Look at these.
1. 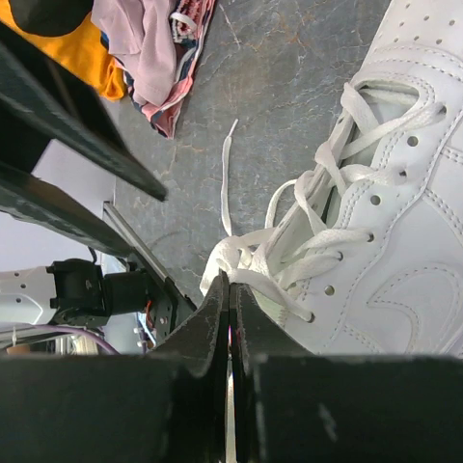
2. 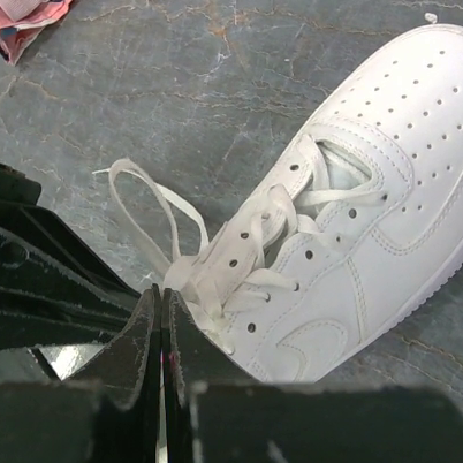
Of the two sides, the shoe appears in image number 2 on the right.
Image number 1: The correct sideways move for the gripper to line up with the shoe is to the right.
